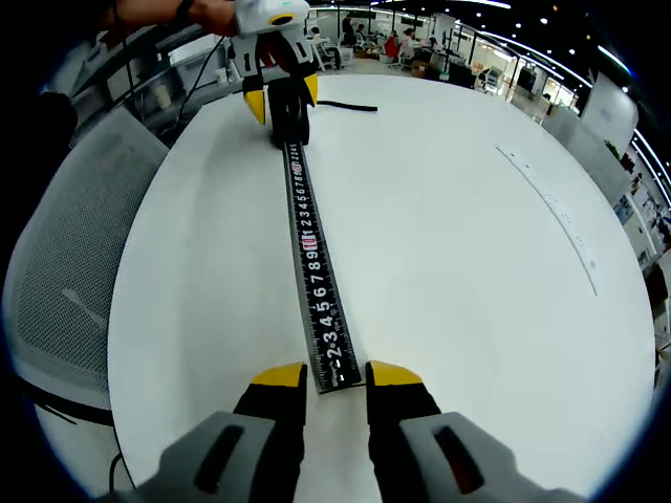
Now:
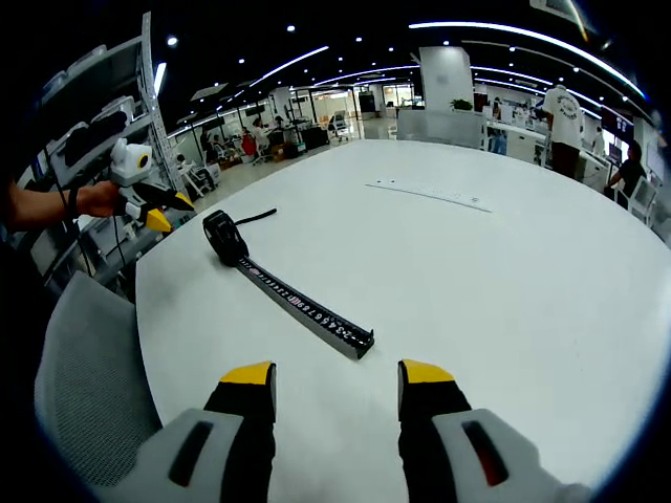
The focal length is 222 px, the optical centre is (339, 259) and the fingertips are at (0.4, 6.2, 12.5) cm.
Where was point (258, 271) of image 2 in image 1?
[300, 171]
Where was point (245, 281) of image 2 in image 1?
[281, 173]
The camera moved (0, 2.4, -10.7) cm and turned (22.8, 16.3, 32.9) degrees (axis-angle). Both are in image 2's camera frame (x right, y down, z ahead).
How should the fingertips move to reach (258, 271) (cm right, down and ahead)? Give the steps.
Same point in image 1: (300, 171)
Lens distortion: small
With the camera's turn undone = (300, 171) rotated by (-22.8, -16.3, -32.9) degrees = (216, 311)
Disparity in x = 216 - 258 = -42 px
Pixels from centre = 216 - 339 = -123 px
Depth = (focal length * move right - pixels from centre * move ahead) / disparity = (222 * 0 - (-123) * (-10.7)) / (-42) = (0 - 1316.1) / (-42) = -1316.1 / (-42) = 31.3 cm
Right of the camera ≈ -12.1 cm
Down from the camera ≈ 1.9 cm
From the fingertips = (right, down, depth) - fingertips = (-12.1, 1.9, 31.3) - (0.4, 6.2, 12.5) = (-12.5, -4.3, 18.8) cm
Between the fingers? no
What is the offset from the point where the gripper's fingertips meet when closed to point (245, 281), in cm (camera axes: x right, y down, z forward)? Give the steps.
Same point in image 1: (281, 173)
Lens distortion: small
With the camera's turn undone = (281, 173) rotated by (-22.8, -16.3, -32.9) degrees = (195, 324)
Disparity in x = 195 - 245 = -50 px
Pixels from centre = 195 - 339 = -144 px
Depth = (focal length * move right - pixels from centre * move ahead) / disparity = (222 * 0 - (-144) * (-10.7)) / (-50) = (0 - 1540.8) / (-50) = -1540.8 / (-50) = 30.8 cm
Right of the camera ≈ -13.9 cm
Down from the camera ≈ 3.3 cm
From the fingertips = (right, down, depth) - fingertips = (-13.9, 3.3, 30.8) - (0.4, 6.2, 12.5) = (-14.3, -2.9, 18.3) cm
Between the fingers? no
